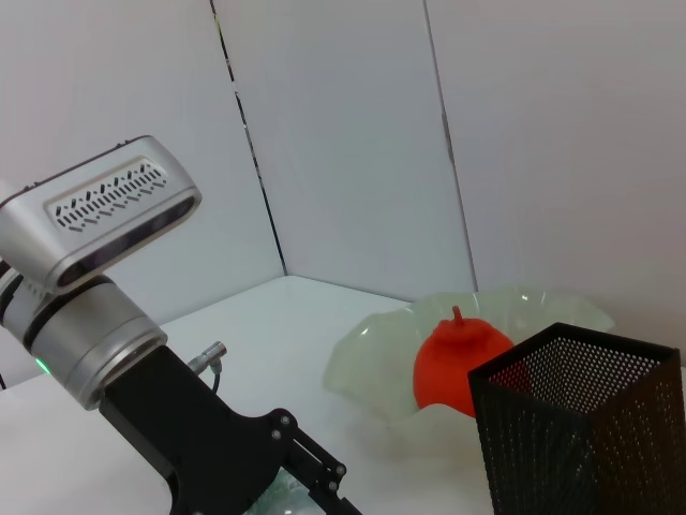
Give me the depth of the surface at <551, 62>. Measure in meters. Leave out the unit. 0.499
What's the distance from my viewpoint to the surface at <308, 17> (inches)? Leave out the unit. 28.4
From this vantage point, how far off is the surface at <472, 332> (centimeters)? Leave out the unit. 47.8
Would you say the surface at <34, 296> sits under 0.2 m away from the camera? No.
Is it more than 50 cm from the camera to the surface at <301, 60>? Yes.
